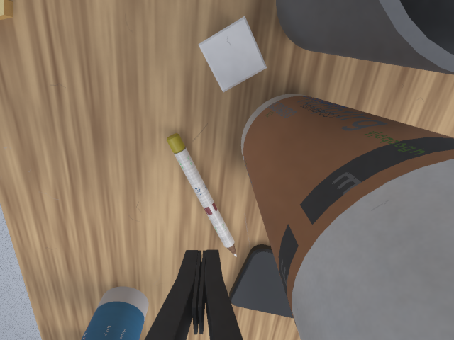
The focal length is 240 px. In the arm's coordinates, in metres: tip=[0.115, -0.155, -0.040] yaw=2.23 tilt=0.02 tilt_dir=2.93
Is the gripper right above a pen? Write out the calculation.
Pen: at (201, 190)
Where the gripper would land: (205, 212)
Offset right in the image ~ -0.002 m
Offset up in the image ~ 0.020 m
Image right, in the arm's axes = (cos(yaw), sin(yaw)) = (cos(2.23), sin(2.23)) = (-0.612, 0.790)
Image up, in the arm's axes = (-sin(yaw), cos(yaw)) = (-0.790, -0.612)
Move = offset right * image right + offset up * image up = -0.002 * (-0.612, 0.790) + 0.020 * (-0.790, -0.612) = (-0.015, -0.014) m
New position = tip + move = (0.115, -0.155) + (-0.015, -0.014) = (0.100, -0.169) m
Length of the move = sqrt((-0.015)**2 + (-0.014)**2) = 0.021 m
Lined up (within 0.02 m)? 0.021 >= 0.02, so no
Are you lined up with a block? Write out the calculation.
Block: at (233, 54)
Where the gripper would land: (205, 212)
Offset right in the image ~ 0.016 m
Offset up in the image ~ 0.106 m
Image right, in the arm's axes = (cos(yaw), sin(yaw)) = (cos(2.23), sin(2.23)) = (-0.612, 0.790)
Image up, in the arm's axes = (-sin(yaw), cos(yaw)) = (-0.790, -0.612)
Move = offset right * image right + offset up * image up = 0.016 * (-0.612, 0.790) + 0.106 * (-0.790, -0.612) = (-0.094, -0.052) m
New position = tip + move = (0.115, -0.155) + (-0.094, -0.052) = (0.021, -0.207) m
Length of the move = sqrt((-0.094)**2 + (-0.052)**2) = 0.107 m
Lined up (within 0.02 m)? 0.107 >= 0.02, so no
